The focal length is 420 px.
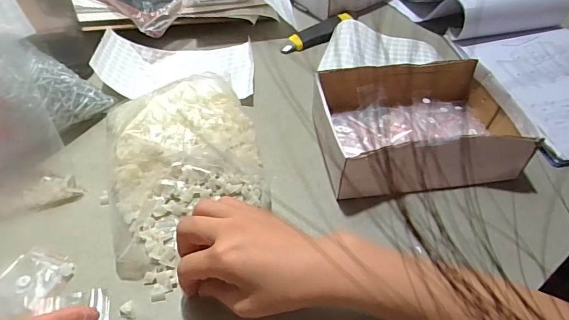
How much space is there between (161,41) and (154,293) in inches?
16.13

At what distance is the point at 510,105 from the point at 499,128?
36 mm

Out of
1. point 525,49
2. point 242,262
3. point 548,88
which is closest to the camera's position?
point 242,262

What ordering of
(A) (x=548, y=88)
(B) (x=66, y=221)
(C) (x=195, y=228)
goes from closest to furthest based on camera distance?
(C) (x=195, y=228) < (B) (x=66, y=221) < (A) (x=548, y=88)

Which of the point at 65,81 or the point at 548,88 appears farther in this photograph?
the point at 548,88

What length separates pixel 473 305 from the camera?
1.470 ft

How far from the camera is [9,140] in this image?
1.481 feet

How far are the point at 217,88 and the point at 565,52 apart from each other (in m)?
0.561

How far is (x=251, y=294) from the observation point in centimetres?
32.2

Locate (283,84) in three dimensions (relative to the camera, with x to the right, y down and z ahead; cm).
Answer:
(-0.1, -11.2, 61.8)

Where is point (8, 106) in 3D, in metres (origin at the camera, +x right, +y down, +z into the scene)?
(-0.289, -0.056, 0.448)

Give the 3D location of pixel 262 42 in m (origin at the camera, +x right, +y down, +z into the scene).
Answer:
(-0.034, -0.185, 0.655)

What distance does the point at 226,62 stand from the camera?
627mm

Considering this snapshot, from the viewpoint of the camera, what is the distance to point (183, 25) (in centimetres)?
65.3

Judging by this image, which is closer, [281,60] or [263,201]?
[263,201]

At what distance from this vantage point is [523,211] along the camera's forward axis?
18.24 inches

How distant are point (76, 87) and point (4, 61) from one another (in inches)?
2.89

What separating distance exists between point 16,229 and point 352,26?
1.645ft

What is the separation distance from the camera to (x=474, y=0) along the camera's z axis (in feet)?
2.136

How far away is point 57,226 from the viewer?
0.434 metres

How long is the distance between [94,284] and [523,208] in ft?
1.500

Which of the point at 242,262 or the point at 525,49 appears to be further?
the point at 525,49

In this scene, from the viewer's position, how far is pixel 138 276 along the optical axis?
0.397m
